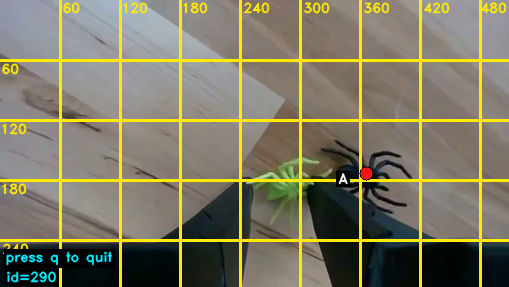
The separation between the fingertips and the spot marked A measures 34 mm.
